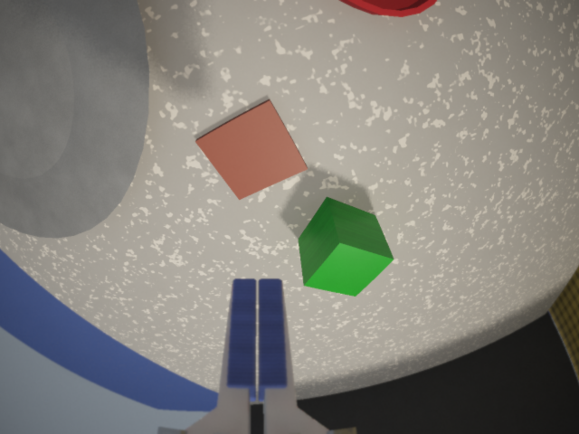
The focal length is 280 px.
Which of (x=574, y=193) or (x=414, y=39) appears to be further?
(x=574, y=193)

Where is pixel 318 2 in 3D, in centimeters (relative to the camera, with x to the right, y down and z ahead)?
(1.8, -10.8, 11.2)

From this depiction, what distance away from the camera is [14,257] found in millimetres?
214

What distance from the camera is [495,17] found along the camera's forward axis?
11.1cm

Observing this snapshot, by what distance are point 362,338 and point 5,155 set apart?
451mm

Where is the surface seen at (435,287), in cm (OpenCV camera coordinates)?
(17.0, 8.0, 28.8)

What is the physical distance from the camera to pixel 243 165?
0.553 ft

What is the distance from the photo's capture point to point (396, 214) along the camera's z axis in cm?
21.0

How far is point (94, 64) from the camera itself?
0.108 m

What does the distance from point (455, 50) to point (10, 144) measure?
0.313 m

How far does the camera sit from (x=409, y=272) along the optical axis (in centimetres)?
26.3

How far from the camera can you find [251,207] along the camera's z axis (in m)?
0.195

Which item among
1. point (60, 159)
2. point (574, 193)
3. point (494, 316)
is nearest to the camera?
point (60, 159)

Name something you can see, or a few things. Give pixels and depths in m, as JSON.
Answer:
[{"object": "tile", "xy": [252, 150], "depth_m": 0.162}, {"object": "plate", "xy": [34, 105], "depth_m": 0.118}, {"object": "cube", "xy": [342, 249], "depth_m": 0.163}]

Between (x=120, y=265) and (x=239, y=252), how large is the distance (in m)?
0.119

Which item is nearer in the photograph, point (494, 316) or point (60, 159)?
point (60, 159)

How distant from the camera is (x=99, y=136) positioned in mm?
136

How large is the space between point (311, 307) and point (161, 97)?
24.4 centimetres
